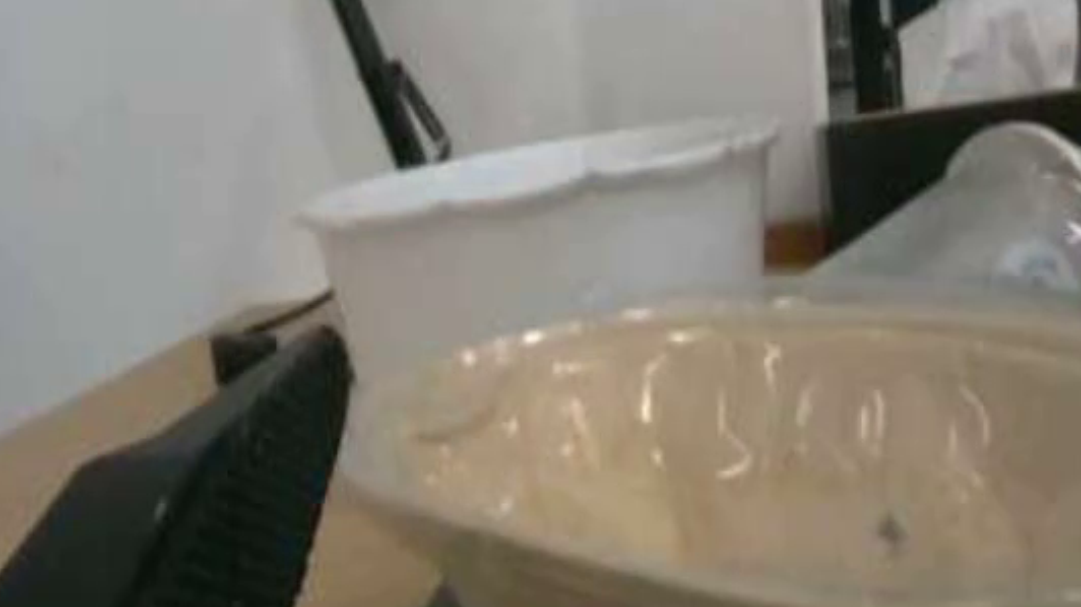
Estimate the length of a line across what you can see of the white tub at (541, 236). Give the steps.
Actual span ≈ 18.4 cm
Edges: (333, 289), (767, 179)
Apparent span = sqrt((767 - 333)^2 + (289 - 179)^2) = 448 px
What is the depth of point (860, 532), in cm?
24.2
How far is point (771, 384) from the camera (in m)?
0.272
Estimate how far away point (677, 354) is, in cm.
28.5
